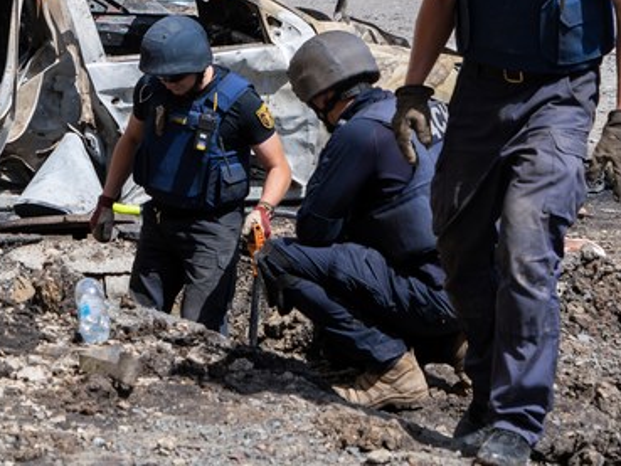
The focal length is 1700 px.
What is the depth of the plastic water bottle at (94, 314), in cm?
584.8
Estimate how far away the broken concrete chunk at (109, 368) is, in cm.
530.5
